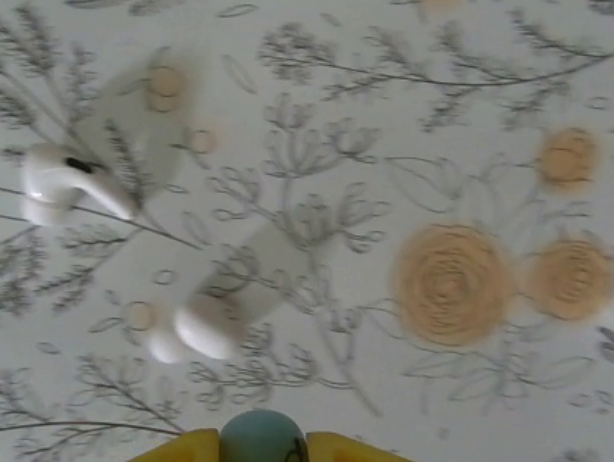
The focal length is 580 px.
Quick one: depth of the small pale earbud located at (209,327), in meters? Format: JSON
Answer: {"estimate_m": 0.16}
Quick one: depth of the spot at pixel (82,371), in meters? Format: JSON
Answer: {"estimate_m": 0.16}
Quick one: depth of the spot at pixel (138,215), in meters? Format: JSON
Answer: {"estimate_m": 0.17}
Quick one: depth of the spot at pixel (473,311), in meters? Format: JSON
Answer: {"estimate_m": 0.19}
